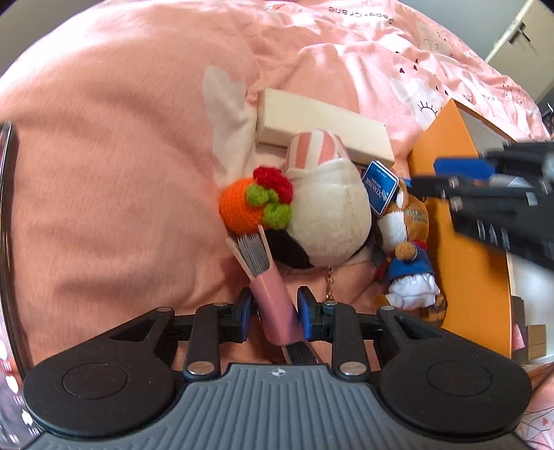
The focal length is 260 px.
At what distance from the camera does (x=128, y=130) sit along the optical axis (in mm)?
100

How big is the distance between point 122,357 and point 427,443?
8.0cm

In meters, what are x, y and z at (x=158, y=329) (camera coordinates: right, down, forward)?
(-0.042, 0.029, 0.079)

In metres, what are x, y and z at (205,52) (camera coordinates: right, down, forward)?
(-0.057, -0.147, 0.152)

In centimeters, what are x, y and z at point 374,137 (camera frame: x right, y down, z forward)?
(10.1, -11.4, 24.8)

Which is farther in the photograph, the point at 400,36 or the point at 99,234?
the point at 400,36

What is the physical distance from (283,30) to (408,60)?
0.243 m

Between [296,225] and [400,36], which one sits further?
[400,36]

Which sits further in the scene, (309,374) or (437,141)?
(437,141)

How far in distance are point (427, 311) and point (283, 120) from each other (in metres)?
0.220

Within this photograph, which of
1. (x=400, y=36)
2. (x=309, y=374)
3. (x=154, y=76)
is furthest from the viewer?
(x=400, y=36)

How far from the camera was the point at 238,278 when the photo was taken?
0.545 feet

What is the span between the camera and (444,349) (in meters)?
0.063

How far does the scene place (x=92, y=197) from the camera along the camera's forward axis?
0.083 metres

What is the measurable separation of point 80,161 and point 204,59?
0.127 metres

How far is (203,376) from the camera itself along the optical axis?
0.060m

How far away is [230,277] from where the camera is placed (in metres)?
0.161

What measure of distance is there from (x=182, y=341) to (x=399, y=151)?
1.014ft

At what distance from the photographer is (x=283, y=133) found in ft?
0.677

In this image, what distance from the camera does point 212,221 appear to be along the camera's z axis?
0.155 meters

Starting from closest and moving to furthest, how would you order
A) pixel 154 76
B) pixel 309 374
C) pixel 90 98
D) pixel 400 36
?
pixel 309 374 → pixel 90 98 → pixel 154 76 → pixel 400 36

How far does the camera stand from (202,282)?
13.9 centimetres

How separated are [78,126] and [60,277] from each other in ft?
0.216
